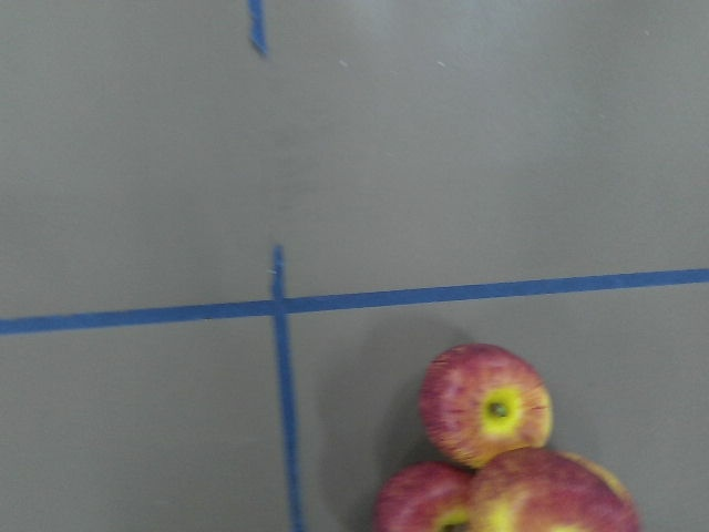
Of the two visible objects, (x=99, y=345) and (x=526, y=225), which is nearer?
(x=99, y=345)

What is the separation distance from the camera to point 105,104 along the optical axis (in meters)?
0.34

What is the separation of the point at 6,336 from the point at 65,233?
72mm

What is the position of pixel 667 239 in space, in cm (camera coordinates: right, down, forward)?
(21.5, -1.9, 35.2)

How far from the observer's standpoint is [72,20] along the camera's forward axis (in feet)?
1.12

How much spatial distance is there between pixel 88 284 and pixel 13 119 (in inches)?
4.69

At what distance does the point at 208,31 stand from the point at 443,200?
19.5cm

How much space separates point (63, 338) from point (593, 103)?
38.6 centimetres

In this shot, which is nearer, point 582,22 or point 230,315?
point 230,315

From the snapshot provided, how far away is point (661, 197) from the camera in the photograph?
35.6cm

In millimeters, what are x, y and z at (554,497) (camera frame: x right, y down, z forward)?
(91, 104, 233)

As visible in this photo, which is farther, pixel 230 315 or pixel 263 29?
pixel 263 29

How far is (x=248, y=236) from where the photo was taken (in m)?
0.33

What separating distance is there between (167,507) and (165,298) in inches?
4.97

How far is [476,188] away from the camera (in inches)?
13.65

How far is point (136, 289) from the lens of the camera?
32.4 cm

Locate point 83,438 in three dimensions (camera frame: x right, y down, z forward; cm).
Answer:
(-16.5, 10.4, 31.3)

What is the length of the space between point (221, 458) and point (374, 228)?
6.81 inches

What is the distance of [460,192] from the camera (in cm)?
34.6

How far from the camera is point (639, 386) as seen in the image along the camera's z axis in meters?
0.34

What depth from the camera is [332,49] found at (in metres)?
0.35
